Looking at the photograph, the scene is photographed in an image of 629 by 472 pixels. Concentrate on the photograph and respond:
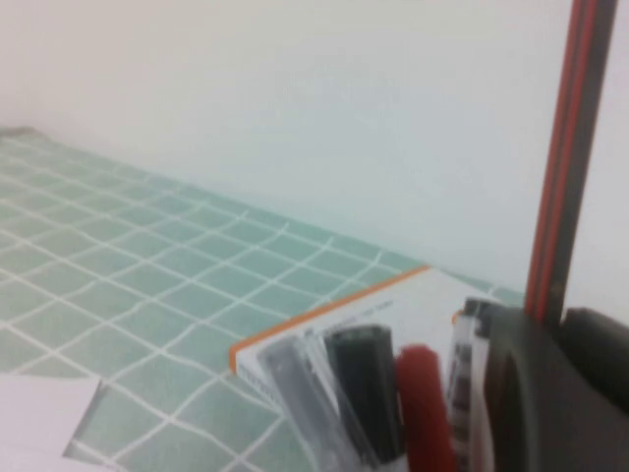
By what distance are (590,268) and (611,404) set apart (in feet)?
1.378

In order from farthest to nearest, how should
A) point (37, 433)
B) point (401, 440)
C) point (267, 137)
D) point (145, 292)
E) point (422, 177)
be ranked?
point (267, 137)
point (422, 177)
point (145, 292)
point (37, 433)
point (401, 440)

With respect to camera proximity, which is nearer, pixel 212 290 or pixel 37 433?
pixel 37 433

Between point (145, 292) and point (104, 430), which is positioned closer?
point (104, 430)

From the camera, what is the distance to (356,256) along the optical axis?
51.8 cm

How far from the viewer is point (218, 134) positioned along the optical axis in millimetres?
583

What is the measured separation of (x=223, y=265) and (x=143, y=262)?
6.3cm

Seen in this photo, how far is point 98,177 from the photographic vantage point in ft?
2.122

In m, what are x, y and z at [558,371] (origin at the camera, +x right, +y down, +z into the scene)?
(0.032, 0.017, 0.077)

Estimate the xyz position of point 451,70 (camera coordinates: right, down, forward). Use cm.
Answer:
(10.8, -12.8, 44.4)

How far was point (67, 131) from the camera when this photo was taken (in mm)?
700

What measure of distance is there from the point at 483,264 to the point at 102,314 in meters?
0.295

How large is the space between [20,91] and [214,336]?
49.7 cm

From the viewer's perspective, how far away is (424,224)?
50.2 centimetres

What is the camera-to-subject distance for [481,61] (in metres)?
0.431

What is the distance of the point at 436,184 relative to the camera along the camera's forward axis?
0.483 metres

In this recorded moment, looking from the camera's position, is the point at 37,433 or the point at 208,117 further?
the point at 208,117

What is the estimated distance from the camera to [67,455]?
0.950 ft

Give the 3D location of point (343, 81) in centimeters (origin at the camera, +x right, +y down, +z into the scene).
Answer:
(3.0, -13.4, 49.2)

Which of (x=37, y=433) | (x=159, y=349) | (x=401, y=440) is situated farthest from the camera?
(x=159, y=349)

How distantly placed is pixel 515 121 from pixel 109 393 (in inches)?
12.97

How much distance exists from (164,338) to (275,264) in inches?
5.34

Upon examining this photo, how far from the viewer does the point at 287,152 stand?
548 mm
